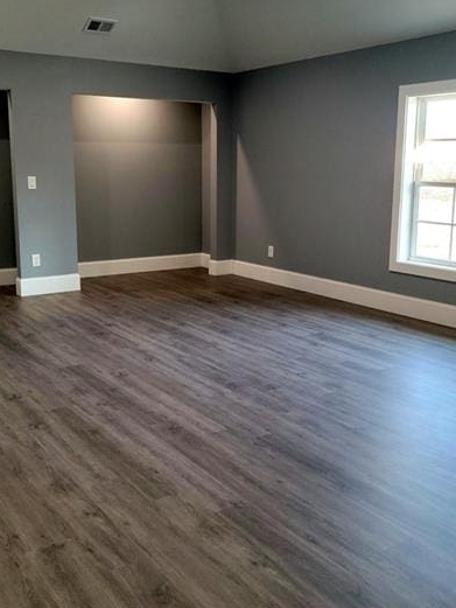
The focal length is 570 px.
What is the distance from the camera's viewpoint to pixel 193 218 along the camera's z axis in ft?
25.9

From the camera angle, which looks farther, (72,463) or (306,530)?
(72,463)

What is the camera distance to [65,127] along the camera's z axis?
600 cm

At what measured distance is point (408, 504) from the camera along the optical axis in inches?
98.3

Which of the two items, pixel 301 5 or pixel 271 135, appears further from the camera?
pixel 271 135

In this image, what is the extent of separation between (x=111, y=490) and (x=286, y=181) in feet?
15.5

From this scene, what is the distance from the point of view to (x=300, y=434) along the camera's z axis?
3101 mm

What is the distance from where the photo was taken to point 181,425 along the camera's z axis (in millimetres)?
3180

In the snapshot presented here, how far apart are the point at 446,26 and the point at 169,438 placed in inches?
157

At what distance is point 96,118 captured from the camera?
6.92 meters

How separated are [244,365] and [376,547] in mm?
2025

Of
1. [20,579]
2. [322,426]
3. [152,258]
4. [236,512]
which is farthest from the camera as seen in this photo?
[152,258]

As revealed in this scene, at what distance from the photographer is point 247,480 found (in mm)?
2651

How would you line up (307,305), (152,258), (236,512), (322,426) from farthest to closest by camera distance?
(152,258), (307,305), (322,426), (236,512)

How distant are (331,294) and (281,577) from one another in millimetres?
4365

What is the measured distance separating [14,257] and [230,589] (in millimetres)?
5567

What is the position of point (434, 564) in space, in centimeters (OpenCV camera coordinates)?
(73, 93, 215)

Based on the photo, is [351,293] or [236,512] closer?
[236,512]

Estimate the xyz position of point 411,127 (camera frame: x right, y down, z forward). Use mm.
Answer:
(1655, -1601, 5217)

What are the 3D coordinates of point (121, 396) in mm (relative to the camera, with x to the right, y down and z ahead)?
(-662, 570, 3561)

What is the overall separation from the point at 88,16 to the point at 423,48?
307 centimetres

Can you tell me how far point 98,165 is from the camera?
7.03 meters

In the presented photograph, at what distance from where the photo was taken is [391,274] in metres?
5.54
